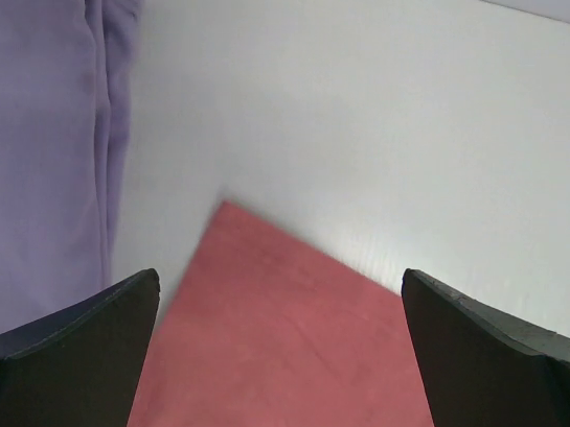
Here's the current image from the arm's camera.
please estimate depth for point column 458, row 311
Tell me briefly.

4.0 inches, roughly.

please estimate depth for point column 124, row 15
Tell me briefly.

7.9 inches, roughly.

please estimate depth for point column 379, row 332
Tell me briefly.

9.5 inches, roughly.

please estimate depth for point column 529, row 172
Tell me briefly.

9.9 inches, roughly.

